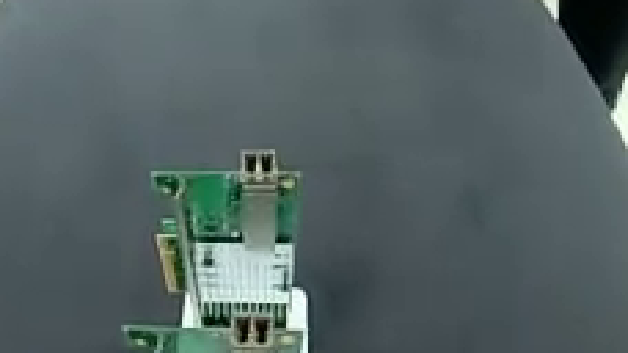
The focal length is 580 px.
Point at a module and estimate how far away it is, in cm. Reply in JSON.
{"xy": [227, 244], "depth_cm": 27.9}
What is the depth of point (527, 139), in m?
0.46
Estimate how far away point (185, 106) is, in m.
0.49
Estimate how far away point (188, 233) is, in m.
0.27
